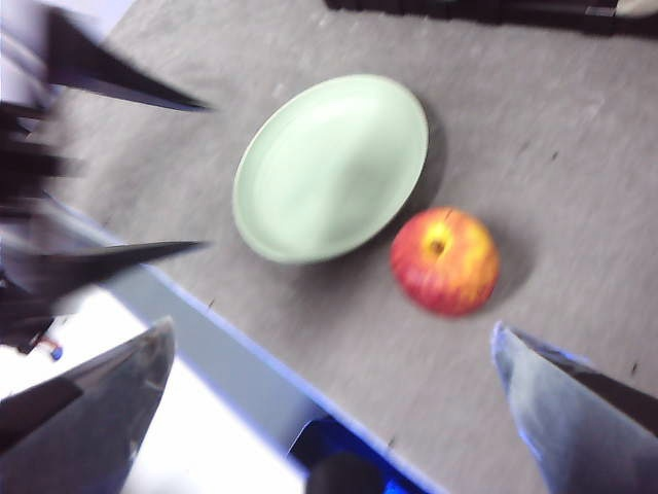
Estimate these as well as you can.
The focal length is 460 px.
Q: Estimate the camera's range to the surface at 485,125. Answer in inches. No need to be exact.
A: roughly 16 inches
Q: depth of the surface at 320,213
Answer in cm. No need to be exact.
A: roughly 44 centimeters
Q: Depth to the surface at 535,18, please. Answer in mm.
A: roughly 418 millimeters
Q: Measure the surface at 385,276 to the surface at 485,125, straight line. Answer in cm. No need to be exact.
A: roughly 16 centimeters
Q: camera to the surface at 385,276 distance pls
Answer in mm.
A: roughly 386 millimeters
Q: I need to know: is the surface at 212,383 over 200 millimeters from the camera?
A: yes
